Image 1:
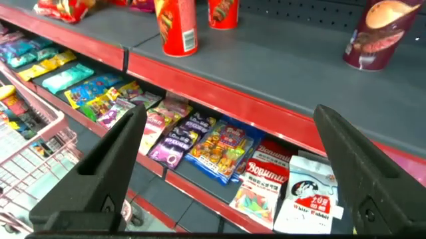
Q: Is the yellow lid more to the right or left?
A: left
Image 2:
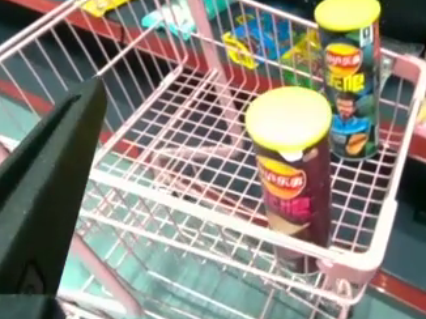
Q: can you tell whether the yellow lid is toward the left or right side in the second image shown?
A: right
